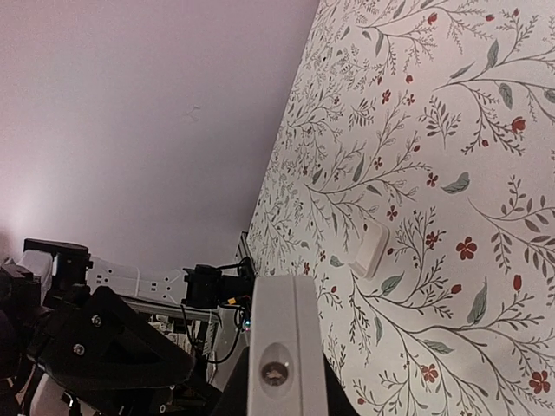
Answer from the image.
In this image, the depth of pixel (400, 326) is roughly 221 mm.
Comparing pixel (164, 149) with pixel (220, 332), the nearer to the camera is pixel (164, 149).
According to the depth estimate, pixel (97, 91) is 587 mm from the camera.
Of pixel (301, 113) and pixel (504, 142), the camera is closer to pixel (504, 142).
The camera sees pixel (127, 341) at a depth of 138 mm.
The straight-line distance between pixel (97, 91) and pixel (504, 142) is 769 mm.
